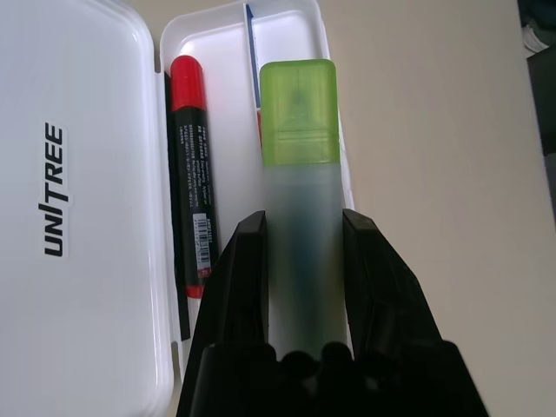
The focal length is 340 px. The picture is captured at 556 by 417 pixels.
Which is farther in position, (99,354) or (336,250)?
(99,354)

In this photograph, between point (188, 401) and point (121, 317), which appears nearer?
point (188, 401)

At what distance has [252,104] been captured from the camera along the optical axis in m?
0.177

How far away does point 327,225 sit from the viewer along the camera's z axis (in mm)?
106

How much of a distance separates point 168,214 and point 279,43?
0.348 ft

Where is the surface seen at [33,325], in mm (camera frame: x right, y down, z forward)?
(-87, 41, 120)

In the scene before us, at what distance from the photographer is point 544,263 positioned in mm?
146

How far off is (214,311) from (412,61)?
15.7 cm

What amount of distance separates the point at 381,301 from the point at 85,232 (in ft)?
0.398

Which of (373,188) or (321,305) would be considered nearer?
(321,305)

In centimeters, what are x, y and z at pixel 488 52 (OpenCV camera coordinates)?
(10.1, -7.6, 16.3)

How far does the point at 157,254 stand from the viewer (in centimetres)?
16.2

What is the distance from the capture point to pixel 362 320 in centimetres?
8.4

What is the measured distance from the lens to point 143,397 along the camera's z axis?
0.146 meters

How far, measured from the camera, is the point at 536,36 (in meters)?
0.160

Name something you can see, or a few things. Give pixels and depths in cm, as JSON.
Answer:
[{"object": "highlighter", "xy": [300, 182], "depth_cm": 10.5}]

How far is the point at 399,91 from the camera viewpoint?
168mm

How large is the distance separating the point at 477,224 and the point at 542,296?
39 mm
